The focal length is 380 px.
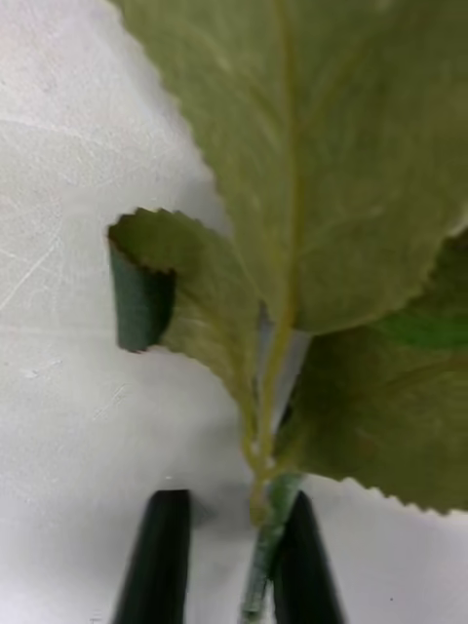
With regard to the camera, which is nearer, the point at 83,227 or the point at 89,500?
the point at 83,227

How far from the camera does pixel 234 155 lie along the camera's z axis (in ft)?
0.194

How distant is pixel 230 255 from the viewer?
2.67 inches

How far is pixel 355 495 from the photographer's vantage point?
0.095 m

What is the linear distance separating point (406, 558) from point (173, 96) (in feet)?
0.436

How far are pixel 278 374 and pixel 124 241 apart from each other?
0.126ft

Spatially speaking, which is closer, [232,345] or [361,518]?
[232,345]

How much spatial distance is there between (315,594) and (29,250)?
84mm

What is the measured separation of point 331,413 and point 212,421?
30mm

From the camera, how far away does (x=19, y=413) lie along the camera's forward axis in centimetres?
8.7

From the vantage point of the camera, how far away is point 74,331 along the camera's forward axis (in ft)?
0.256

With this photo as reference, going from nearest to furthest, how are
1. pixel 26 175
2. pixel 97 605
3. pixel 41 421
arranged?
pixel 26 175 < pixel 41 421 < pixel 97 605

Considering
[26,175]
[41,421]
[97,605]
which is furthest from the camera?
[97,605]

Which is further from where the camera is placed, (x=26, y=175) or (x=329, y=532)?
(x=329, y=532)

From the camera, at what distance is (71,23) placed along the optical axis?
2.17 inches

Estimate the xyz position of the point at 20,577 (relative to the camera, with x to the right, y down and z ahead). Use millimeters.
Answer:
(-64, 81, 116)

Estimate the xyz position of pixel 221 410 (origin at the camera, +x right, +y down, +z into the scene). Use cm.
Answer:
(-0.2, 2.3, 8.7)

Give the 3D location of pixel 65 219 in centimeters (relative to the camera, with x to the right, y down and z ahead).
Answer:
(-3.0, -1.6, 6.8)

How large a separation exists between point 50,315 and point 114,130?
1.48 inches

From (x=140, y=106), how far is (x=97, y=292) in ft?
0.113

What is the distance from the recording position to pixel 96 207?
0.067 metres

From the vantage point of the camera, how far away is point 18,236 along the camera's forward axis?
6.9 centimetres

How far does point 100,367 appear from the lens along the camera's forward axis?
0.082 metres
